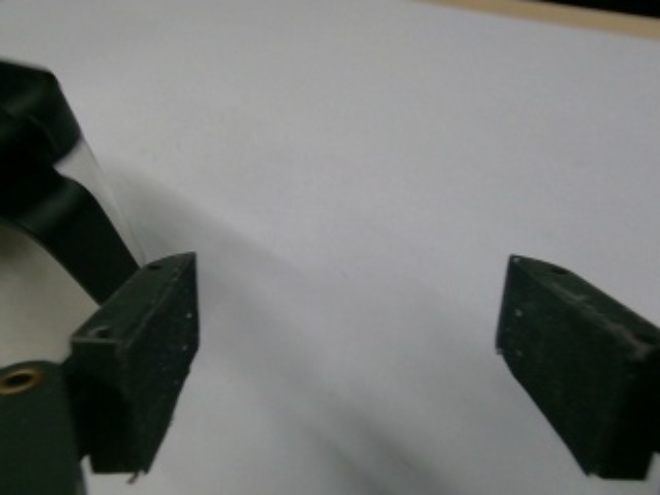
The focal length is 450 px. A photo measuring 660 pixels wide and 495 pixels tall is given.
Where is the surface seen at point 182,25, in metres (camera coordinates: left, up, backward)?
(0.123, 0.185, -0.365)

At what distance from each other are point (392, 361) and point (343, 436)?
30mm

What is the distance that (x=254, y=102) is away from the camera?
0.275 metres

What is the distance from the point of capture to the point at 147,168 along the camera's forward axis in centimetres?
23.5

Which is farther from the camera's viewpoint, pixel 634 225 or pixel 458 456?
pixel 634 225

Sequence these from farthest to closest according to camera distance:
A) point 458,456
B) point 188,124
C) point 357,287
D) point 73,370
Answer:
1. point 188,124
2. point 357,287
3. point 458,456
4. point 73,370

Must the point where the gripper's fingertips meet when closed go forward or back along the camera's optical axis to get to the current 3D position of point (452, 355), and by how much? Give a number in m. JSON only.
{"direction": "forward", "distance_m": 0.043}

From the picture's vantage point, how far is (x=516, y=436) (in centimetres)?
13.7

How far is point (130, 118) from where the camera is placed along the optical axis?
0.271m

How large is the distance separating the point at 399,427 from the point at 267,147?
161 millimetres

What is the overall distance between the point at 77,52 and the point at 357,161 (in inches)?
10.48

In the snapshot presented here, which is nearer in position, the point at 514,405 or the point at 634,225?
the point at 514,405

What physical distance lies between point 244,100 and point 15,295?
0.616 feet

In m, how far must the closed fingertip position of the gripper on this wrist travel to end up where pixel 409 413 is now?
0.060

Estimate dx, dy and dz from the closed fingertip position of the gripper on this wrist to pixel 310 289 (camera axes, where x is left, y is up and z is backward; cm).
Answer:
(1.0, -1.0, -6.4)

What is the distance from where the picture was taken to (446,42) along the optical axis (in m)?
0.314

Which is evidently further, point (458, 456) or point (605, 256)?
point (605, 256)

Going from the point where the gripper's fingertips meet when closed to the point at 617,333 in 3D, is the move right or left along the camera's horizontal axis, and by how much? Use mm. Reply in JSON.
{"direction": "right", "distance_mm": 41}

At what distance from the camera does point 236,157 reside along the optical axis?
0.237 m

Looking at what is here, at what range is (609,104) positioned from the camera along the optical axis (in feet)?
0.820

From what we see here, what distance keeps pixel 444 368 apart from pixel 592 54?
0.805ft

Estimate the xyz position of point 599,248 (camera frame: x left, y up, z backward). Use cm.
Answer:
(-10.7, 0.0, -18.4)

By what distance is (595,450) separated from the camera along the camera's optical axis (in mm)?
73

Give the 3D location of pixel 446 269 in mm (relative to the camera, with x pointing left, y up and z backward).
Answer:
(-46, -9, -180)

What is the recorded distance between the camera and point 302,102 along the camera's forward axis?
272mm

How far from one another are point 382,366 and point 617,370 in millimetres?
92

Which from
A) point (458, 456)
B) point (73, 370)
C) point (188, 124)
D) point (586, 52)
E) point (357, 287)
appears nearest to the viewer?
point (73, 370)
